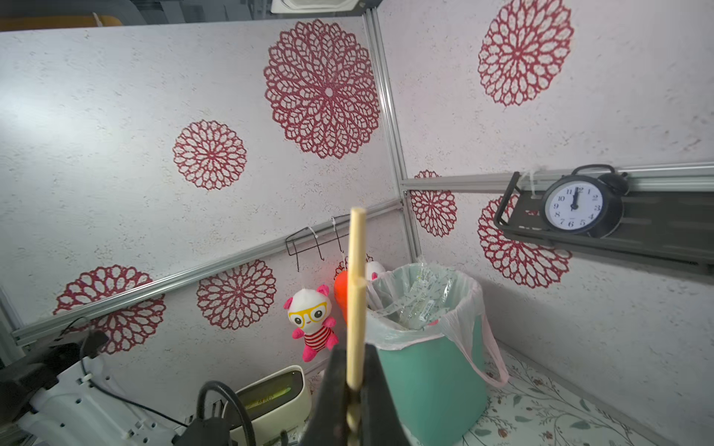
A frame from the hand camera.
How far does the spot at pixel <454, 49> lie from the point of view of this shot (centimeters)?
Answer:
58.4 centimeters
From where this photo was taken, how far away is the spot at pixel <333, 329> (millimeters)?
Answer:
770 millimeters
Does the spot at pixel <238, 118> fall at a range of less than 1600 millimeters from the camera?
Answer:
yep
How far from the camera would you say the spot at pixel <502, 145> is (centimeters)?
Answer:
54.1 centimeters
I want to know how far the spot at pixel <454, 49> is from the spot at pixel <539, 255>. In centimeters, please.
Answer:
47.7 centimeters
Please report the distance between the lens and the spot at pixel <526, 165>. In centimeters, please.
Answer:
50.8 centimeters
